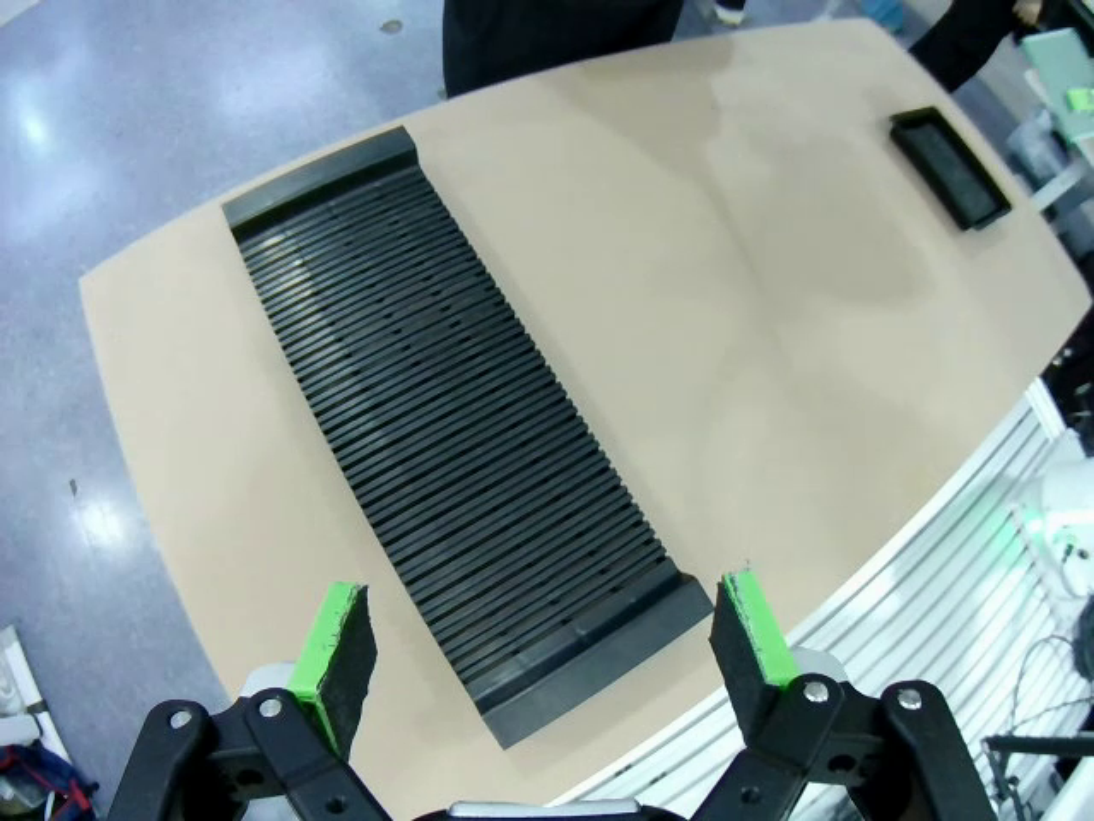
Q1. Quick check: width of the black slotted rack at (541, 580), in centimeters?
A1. about 18 centimeters

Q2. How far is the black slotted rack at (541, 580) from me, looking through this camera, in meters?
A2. about 0.43 meters

